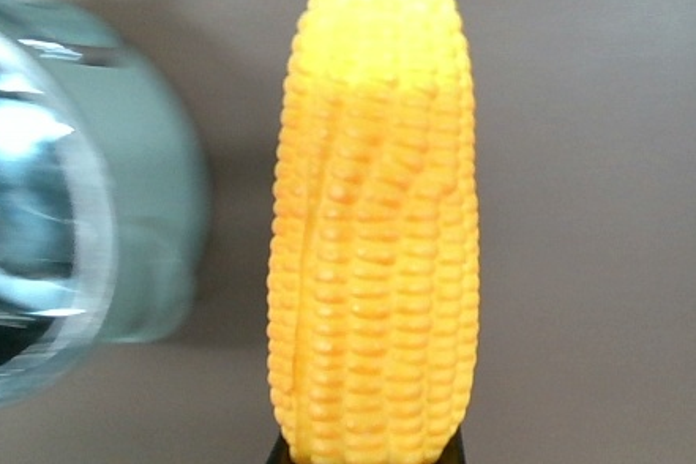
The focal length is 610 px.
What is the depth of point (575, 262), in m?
0.435
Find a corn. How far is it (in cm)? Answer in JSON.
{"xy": [374, 228], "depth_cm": 12.5}
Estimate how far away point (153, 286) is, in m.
0.357
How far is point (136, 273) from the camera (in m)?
0.340
